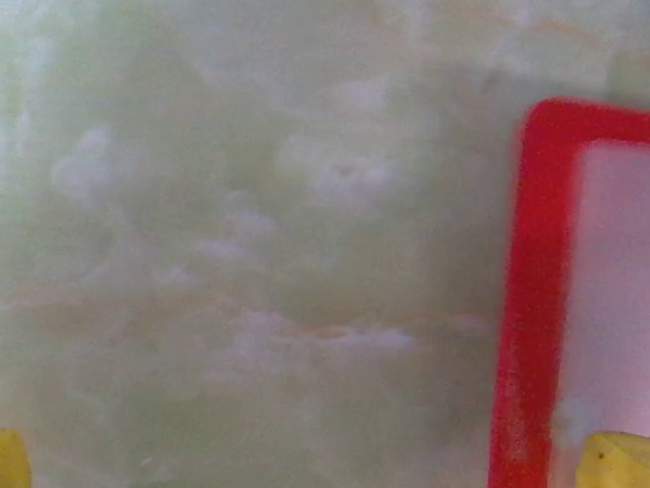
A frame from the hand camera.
- Camera distance of the surface at [356, 3]? Give it in centimeters. Spell it out.
- eleven centimetres
- What's the distance from my viewpoint to the surface at [230, 155]? Give it in centimeters. Spell it out.
- eleven centimetres
- Estimate the distance from the camera to the surface at [40, 3]. Give it in centimeters. Spell it out.
- ten centimetres
- How distant is the surface at [547, 27] from the surface at [356, 3]? Give it in centimeters. Spell it out.
- four centimetres
- At what distance from the camera does the surface at [547, 27] appear? Give it in centimeters. Spell it out.
- twelve centimetres
